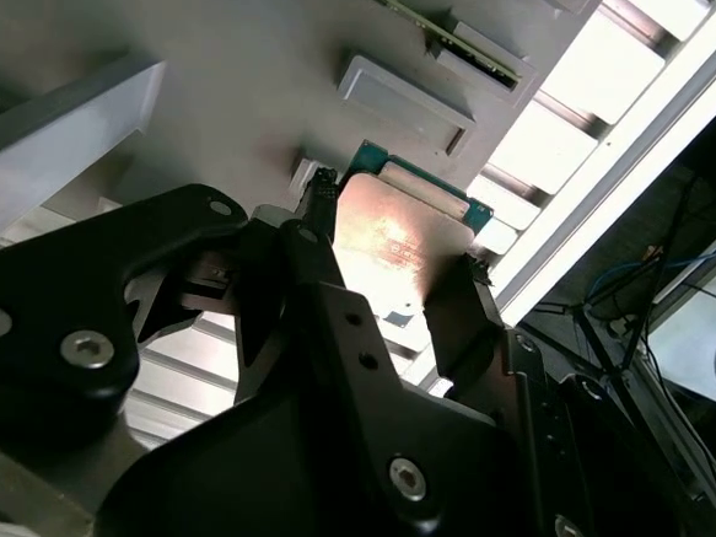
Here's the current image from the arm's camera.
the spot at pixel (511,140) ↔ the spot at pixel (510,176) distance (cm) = 1.8
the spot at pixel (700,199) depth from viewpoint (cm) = 112.7
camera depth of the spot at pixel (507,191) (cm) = 23.7
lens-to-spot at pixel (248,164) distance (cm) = 22.4
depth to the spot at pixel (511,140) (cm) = 22.2
